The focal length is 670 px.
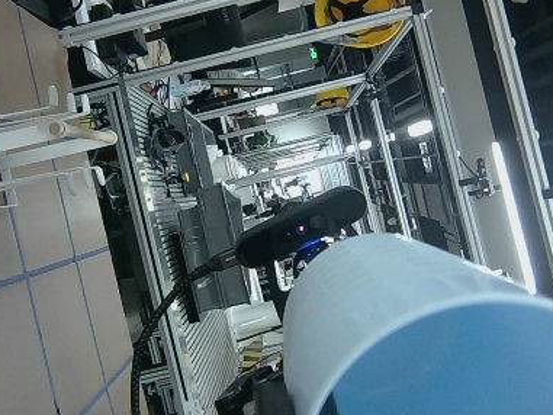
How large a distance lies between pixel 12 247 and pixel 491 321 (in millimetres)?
884

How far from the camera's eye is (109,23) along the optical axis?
55.10 inches

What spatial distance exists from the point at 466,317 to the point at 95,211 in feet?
4.204

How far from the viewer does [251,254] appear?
419mm

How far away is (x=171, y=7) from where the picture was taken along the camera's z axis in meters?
1.381

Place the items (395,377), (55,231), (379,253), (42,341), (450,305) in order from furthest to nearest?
(55,231)
(42,341)
(395,377)
(379,253)
(450,305)

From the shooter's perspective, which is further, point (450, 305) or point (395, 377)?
point (395, 377)

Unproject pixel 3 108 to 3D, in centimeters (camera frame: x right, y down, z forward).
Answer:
(-42.5, -15.5, 102.2)

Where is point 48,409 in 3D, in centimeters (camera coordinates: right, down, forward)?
(-32.5, 28.9, 95.4)

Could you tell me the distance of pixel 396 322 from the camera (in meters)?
0.133

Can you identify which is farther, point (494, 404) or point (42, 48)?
point (42, 48)

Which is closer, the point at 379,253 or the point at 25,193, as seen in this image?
the point at 379,253

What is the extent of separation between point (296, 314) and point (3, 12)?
1.102 metres

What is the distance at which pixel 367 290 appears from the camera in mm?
155

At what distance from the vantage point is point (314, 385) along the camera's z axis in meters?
0.140

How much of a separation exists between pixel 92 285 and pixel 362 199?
96.2 centimetres

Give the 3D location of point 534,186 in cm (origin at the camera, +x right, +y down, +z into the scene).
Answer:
(52.0, -4.3, 138.0)

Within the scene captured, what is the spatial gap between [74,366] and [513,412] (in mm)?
1014

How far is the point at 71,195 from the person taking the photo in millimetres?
1262

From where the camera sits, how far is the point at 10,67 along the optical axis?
3.592ft

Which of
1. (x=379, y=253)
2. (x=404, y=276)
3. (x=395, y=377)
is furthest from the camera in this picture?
(x=395, y=377)

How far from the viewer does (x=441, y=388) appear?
7.69 inches
